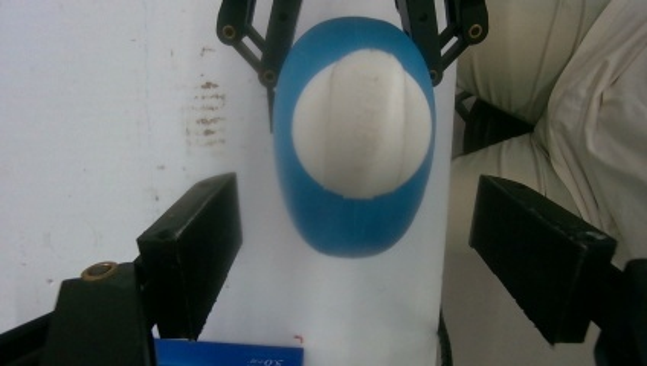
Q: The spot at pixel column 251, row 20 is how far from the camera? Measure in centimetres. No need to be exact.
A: Around 13 cm.
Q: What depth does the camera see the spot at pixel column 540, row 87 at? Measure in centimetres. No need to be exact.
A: 45 cm from the camera.
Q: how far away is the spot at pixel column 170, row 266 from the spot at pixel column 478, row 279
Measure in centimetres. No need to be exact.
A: About 108 cm.
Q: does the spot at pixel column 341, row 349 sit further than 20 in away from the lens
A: no
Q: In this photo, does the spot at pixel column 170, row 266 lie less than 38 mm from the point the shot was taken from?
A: no
